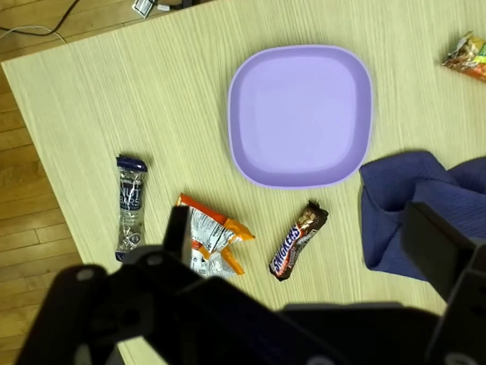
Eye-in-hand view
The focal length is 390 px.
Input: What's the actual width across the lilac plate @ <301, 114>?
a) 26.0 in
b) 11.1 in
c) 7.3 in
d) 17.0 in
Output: c
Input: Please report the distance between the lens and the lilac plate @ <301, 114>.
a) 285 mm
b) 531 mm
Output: b
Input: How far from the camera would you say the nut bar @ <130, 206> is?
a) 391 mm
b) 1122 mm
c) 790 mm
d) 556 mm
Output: d
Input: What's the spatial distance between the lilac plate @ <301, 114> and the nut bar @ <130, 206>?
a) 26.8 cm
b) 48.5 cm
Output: a
